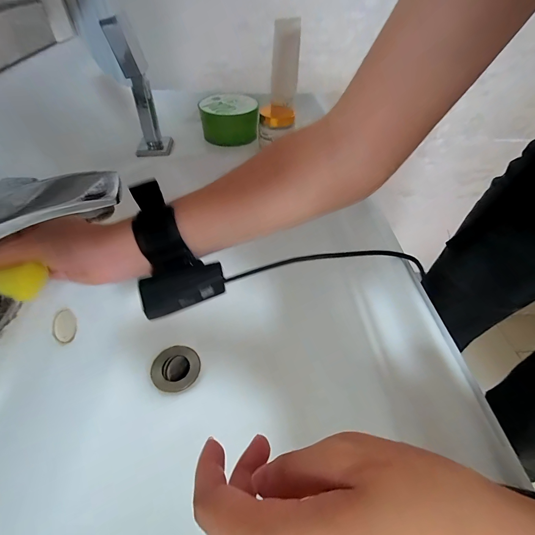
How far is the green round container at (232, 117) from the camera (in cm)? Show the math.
Endpoints: (200, 118), (258, 118)
Real size ≈ 10.6 cm
Size in the image = 258 - 200 = 58 px
Focal length ≈ 290 px
Depth = focal length · real size / size in the image = 290 · 10.6 / 58 = 53.0 cm
